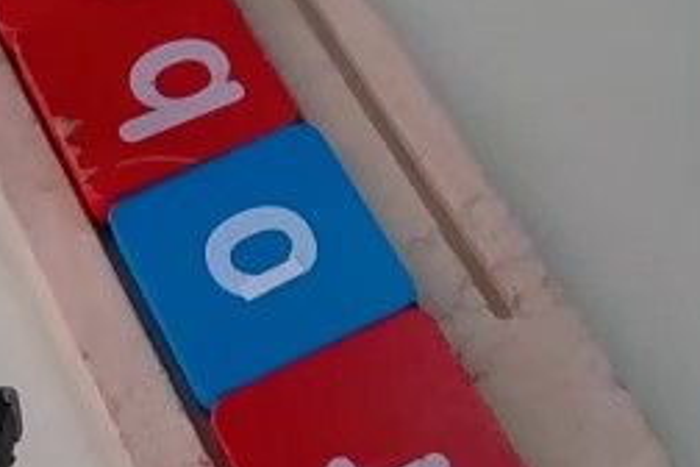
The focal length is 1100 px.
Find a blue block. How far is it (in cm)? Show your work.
Location: (256, 257)
Endpoints: (150, 312), (363, 204)
Apparent span = sqrt((363 - 150)**2 + (312 - 204)**2) = 239 px
Actual span ~ 3.1 cm
Distance from the camera = focal length * actual span / apparent span = 1100 * 3.1 / 239 = 14.3 cm
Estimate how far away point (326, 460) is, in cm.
13.0
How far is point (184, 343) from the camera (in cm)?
13.4
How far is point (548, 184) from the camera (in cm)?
15.7
